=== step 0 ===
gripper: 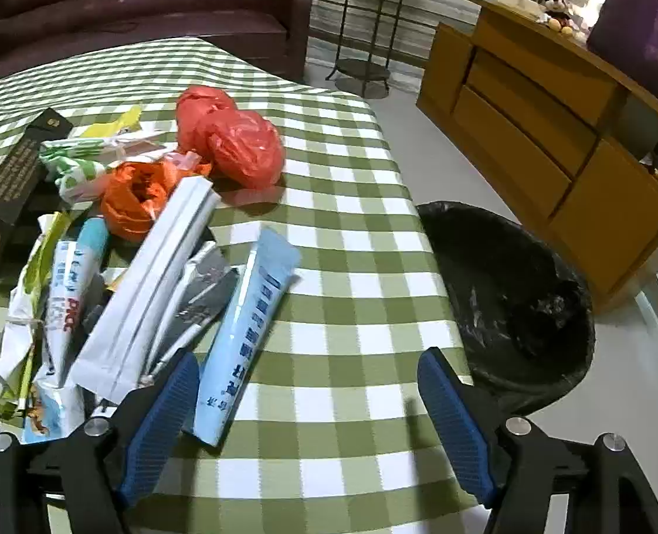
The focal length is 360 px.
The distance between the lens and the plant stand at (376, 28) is 59.9 inches.
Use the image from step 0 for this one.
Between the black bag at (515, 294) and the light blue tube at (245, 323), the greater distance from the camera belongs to the black bag.
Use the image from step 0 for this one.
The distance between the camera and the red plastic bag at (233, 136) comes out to 6.7 inches.
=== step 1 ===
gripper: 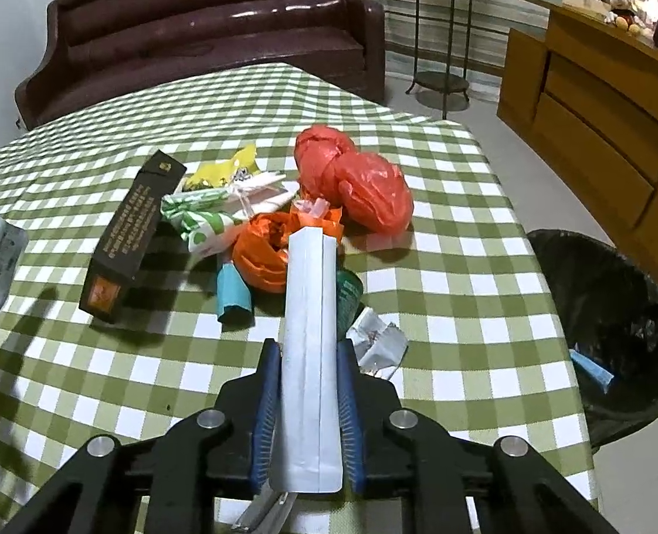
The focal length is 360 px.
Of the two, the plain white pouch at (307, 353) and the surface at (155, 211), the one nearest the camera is the plain white pouch at (307, 353).
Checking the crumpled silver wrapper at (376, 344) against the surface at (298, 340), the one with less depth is the surface at (298, 340).
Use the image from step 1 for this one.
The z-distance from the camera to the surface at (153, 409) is 5.6 inches.
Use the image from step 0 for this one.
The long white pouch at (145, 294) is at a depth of 4.4 inches.
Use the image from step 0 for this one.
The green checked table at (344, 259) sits 6.9 inches from the camera.
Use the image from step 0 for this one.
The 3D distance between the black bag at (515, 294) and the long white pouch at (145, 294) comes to 15.5 inches.
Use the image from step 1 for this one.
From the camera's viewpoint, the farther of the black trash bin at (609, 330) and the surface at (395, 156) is the black trash bin at (609, 330).
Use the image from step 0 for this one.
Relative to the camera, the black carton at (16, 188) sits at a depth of 4.6 inches.
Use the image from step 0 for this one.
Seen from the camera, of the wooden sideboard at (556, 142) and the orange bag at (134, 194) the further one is the wooden sideboard.
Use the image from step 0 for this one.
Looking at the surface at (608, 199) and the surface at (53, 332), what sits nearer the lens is the surface at (53, 332).
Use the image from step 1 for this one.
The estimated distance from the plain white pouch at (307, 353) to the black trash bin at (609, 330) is 15.9 inches.
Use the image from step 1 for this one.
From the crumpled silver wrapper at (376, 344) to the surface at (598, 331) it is 14.5 inches.
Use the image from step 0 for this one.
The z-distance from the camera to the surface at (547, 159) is 39.9 inches.
